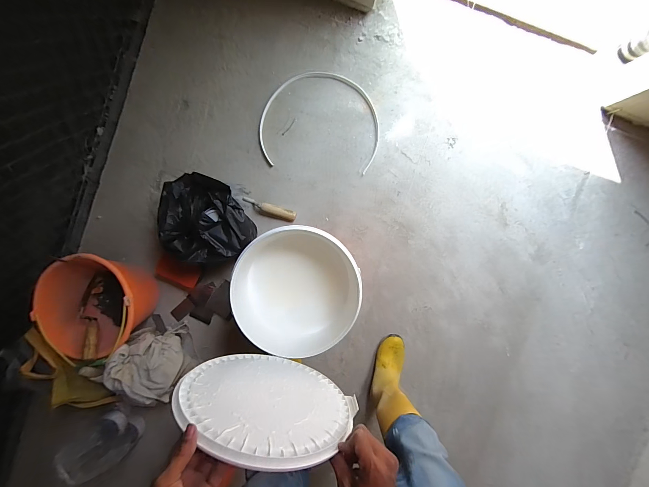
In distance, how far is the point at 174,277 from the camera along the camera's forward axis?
99.4cm

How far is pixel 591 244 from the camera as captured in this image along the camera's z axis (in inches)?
41.31

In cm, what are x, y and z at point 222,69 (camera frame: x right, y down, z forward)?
(-35.7, -61.0, 97.5)

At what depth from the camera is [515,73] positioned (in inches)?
40.75

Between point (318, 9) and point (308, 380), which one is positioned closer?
point (308, 380)

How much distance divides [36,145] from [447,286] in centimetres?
144.4

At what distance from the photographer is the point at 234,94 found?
0.98 m

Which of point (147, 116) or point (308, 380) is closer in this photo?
point (308, 380)

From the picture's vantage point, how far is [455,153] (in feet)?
3.33

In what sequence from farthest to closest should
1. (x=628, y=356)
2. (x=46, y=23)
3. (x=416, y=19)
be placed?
1. (x=628, y=356)
2. (x=416, y=19)
3. (x=46, y=23)

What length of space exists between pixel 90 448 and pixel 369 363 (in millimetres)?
936

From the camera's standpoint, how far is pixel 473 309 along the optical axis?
1062mm

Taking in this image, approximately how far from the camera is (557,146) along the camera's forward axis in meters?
1.04

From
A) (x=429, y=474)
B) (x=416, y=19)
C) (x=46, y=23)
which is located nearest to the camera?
(x=429, y=474)

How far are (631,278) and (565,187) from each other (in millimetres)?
451

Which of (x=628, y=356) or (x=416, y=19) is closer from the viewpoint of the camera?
(x=416, y=19)

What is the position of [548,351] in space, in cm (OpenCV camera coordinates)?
(88.0, 42.5, 109.1)

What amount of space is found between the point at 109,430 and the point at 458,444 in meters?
1.27

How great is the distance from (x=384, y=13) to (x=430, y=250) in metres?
0.85

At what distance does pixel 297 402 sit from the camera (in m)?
0.48

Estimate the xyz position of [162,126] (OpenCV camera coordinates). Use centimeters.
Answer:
(-57.5, -41.3, 98.5)

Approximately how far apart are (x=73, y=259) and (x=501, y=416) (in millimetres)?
1614

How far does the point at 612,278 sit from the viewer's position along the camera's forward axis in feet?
3.51
